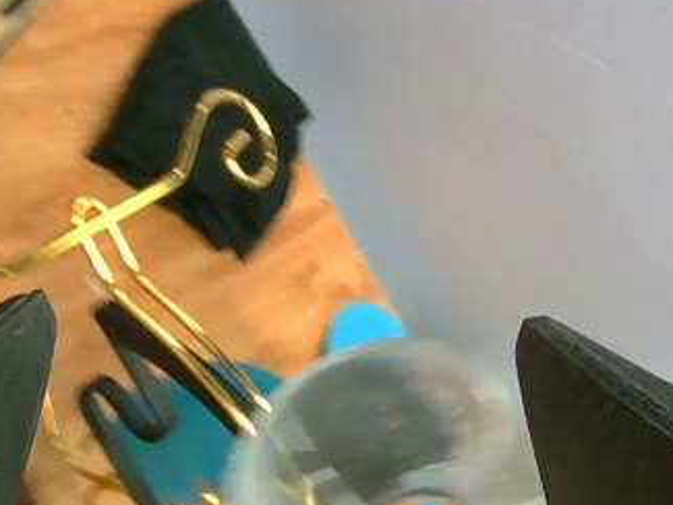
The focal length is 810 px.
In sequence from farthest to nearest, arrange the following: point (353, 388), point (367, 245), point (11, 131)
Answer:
point (367, 245), point (11, 131), point (353, 388)

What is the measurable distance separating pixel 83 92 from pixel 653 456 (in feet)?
2.253

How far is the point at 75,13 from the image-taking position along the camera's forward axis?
0.735 m

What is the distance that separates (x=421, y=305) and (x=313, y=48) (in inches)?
13.45

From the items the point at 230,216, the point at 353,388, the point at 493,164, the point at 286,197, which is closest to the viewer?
the point at 353,388

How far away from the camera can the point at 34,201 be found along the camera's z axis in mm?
619

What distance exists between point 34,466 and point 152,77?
0.371 m

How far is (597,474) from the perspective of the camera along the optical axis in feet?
0.351

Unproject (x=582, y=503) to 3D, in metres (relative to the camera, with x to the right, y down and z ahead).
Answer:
(0.033, 0.034, 0.112)

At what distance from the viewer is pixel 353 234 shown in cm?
102.0

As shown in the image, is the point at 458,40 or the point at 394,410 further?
the point at 458,40

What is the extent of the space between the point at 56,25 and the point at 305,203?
334 millimetres

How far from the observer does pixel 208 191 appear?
2.382 ft

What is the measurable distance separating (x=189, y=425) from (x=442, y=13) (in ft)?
2.181

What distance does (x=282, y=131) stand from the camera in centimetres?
89.0

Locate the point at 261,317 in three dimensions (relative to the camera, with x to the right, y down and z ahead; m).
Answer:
(-0.072, 0.062, 0.778)

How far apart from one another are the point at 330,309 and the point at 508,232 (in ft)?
0.761

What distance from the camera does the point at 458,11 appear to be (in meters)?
0.876

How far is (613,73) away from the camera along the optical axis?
836 mm

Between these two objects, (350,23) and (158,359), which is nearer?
(158,359)

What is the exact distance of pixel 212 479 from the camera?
0.344 metres

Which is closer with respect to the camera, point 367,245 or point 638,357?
point 638,357

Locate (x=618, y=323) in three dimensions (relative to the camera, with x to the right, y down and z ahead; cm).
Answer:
(31.5, 7.9, 93.3)
